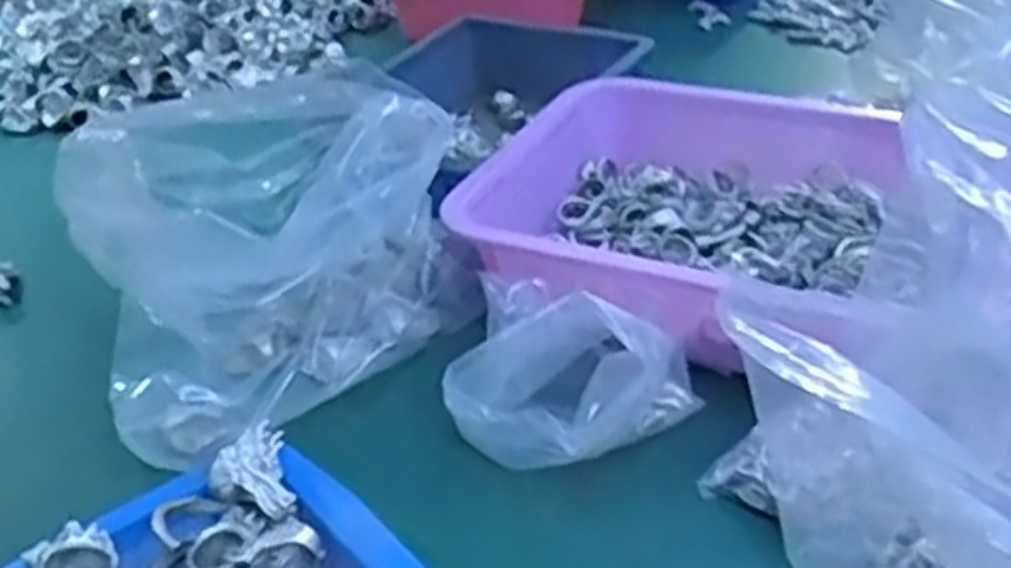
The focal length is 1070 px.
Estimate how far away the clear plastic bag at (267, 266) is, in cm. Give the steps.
Edges: (69, 236), (454, 135)
Actual span ~ 23.9 cm
Apparent span = sqrt((454 - 69)**2 + (236 - 135)**2) = 398 px
Distance = focal length * actual span / apparent span = 1070 * 23.9 / 398 = 64.3 cm
